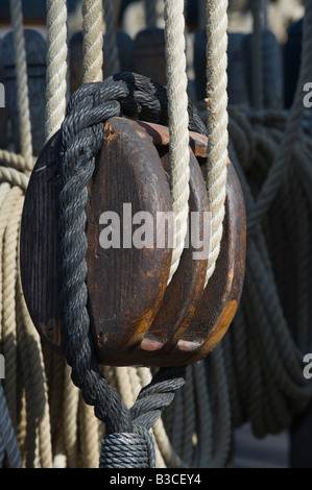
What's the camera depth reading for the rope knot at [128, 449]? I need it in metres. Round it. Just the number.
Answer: 1.4
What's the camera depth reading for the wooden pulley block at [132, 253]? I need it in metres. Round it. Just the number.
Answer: 1.4
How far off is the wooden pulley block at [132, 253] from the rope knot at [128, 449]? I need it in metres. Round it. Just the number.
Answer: 0.2
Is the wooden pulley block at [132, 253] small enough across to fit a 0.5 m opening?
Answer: Yes
